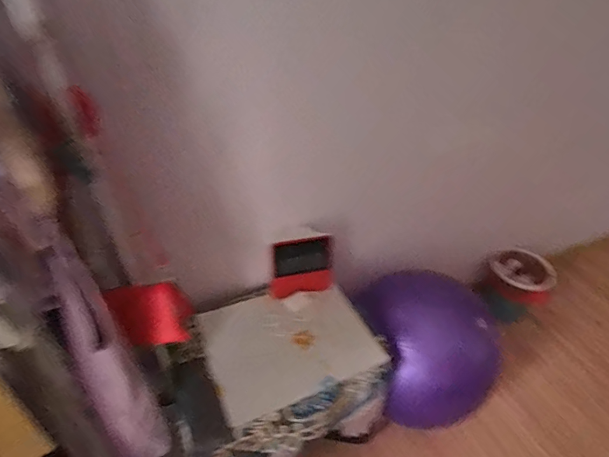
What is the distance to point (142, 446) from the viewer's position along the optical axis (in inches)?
40.96

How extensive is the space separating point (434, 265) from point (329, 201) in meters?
0.765

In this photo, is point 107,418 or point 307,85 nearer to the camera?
point 107,418

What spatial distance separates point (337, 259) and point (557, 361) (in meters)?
1.207

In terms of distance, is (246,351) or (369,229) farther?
(369,229)

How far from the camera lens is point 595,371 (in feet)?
5.785

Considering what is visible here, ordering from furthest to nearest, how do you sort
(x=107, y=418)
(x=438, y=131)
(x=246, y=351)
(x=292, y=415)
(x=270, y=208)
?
(x=438, y=131), (x=270, y=208), (x=246, y=351), (x=292, y=415), (x=107, y=418)

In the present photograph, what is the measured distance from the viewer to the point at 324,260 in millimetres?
1369

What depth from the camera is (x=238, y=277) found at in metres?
1.292

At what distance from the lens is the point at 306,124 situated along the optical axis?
1163 millimetres

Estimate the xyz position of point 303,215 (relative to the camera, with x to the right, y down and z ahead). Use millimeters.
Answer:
(-2, -40, 1336)

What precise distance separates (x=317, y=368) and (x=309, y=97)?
0.715 m

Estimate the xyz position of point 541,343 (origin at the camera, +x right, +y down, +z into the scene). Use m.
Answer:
(1.107, 0.535, 1.928)

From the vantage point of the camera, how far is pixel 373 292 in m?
1.614

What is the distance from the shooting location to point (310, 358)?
1.146m

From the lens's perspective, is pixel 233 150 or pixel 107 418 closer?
pixel 107 418

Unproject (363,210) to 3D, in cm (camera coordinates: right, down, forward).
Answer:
(20.7, -6.1, 146.2)

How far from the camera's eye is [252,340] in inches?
45.91

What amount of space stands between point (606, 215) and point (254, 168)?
181.2 cm

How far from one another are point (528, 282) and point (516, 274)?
62 millimetres

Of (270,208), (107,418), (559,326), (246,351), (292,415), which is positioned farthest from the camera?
(559,326)

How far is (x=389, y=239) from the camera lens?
162.6cm

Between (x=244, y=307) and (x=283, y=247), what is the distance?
21.9 centimetres
